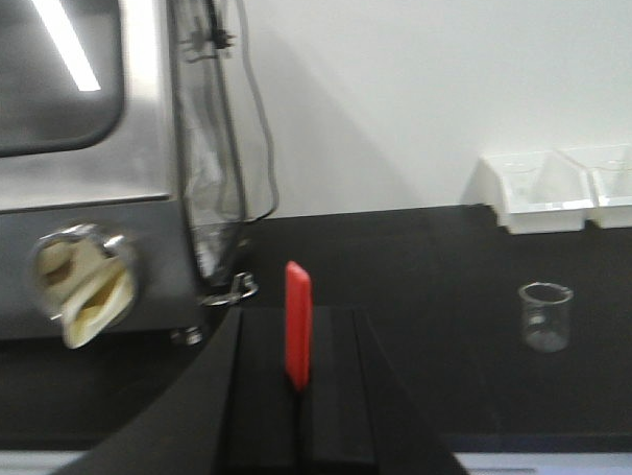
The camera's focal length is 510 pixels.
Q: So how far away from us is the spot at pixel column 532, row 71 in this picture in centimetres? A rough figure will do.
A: 110 cm, roughly.
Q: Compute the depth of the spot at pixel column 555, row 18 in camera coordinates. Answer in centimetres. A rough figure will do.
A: It's about 106 cm away.
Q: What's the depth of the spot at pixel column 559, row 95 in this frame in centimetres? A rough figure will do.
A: The spot at pixel column 559, row 95 sits about 111 cm away.
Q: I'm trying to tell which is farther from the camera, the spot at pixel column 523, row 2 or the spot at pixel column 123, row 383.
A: The spot at pixel column 523, row 2, it's more distant.
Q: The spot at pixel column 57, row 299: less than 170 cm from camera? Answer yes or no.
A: Yes
